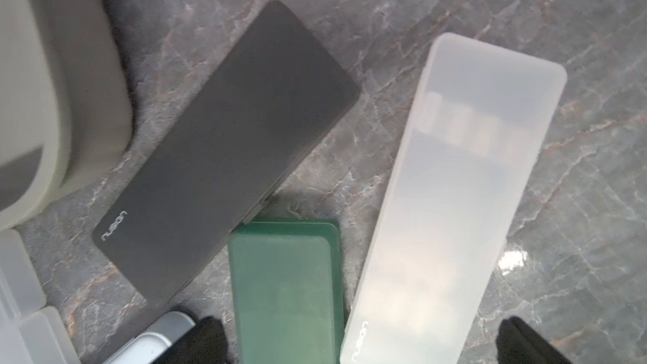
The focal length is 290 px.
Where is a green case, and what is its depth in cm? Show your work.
Position in the image: (285, 254)
Edges: (236, 331), (343, 326)
Apparent size = sqrt((343 - 236)**2 + (331 - 326)**2) = 107 px
Actual size ~ 7.1 cm
Distance from the camera = focal length * actual size / apparent size = 290 * 7.1 / 107 = 19.2 cm
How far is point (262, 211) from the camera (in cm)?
20.5
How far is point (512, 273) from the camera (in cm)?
18.6
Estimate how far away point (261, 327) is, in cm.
19.0
